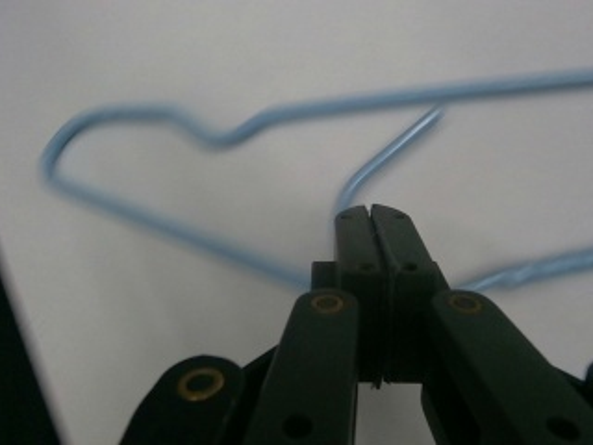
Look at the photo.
<question>Tell me the distance from the viewpoint to the surface at 136,284. Answer in meters.</question>
<answer>0.149</answer>
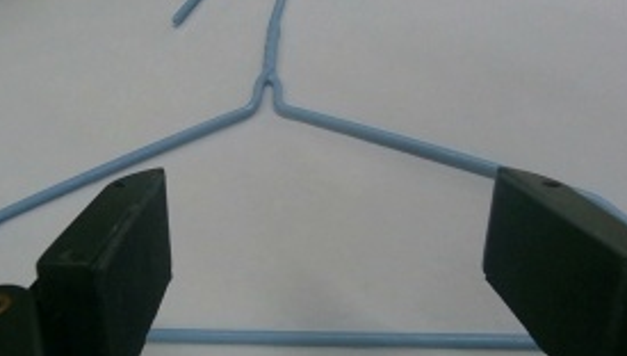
<question>Tell me the distance from the viewpoint to the surface at 587,53. Answer in meters.</question>
<answer>0.217</answer>
